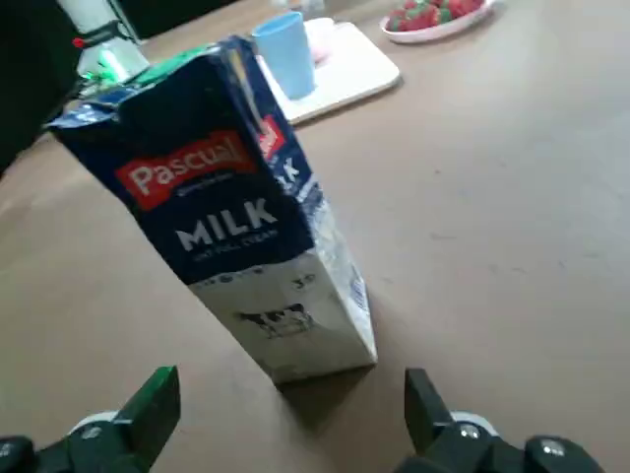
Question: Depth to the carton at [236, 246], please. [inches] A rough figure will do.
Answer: 7 in.

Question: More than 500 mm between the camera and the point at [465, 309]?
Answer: No.

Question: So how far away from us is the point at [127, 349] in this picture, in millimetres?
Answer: 327 mm.

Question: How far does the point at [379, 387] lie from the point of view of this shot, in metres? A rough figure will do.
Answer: 0.23 m.

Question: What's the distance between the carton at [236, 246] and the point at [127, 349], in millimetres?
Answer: 221 mm.

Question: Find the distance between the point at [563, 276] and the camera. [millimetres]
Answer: 246 mm.

